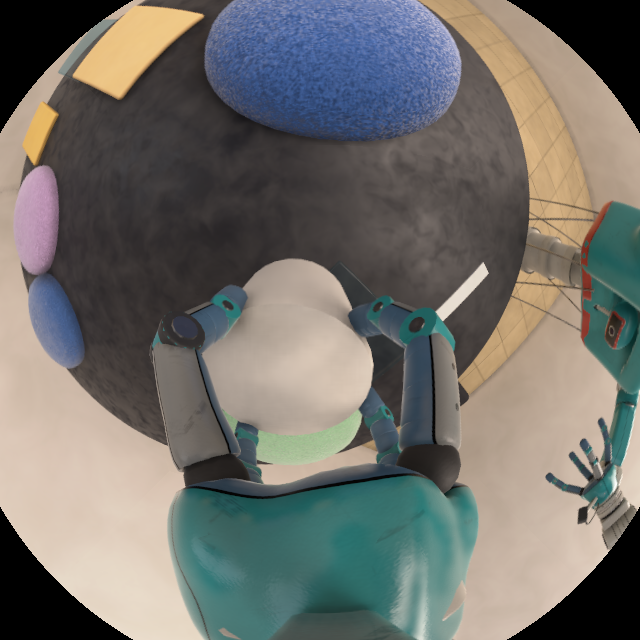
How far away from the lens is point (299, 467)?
1.127 metres

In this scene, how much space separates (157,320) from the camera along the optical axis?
0.305m

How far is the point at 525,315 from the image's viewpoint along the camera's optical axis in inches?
49.99

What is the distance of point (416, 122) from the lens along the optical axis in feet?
0.595

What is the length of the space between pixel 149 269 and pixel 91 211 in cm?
18.0

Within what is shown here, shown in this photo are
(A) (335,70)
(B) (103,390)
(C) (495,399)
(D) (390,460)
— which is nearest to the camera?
(D) (390,460)

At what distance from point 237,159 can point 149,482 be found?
1.019 meters

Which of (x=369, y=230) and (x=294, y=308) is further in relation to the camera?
(x=369, y=230)

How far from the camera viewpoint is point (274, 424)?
127 mm

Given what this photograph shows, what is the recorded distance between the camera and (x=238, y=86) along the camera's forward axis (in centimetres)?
13.7

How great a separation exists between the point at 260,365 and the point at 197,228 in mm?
246

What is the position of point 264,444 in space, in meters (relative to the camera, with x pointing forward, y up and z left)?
(0.354, -0.226, 0.101)

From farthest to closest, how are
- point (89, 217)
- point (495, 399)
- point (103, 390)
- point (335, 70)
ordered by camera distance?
point (495, 399)
point (103, 390)
point (89, 217)
point (335, 70)

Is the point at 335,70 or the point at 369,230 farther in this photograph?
the point at 369,230

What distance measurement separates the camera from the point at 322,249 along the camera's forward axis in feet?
0.919

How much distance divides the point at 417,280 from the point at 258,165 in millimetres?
272

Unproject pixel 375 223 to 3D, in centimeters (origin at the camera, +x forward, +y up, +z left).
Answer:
(26.8, 12.6, -7.3)

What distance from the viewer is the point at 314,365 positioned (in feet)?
0.350

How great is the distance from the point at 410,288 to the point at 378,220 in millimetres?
112

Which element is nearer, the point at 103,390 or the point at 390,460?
the point at 390,460

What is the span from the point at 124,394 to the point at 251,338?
0.560 meters

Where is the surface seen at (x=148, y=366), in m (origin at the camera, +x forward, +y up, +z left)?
(0.345, -0.092, 0.340)

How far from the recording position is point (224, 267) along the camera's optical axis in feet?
0.918
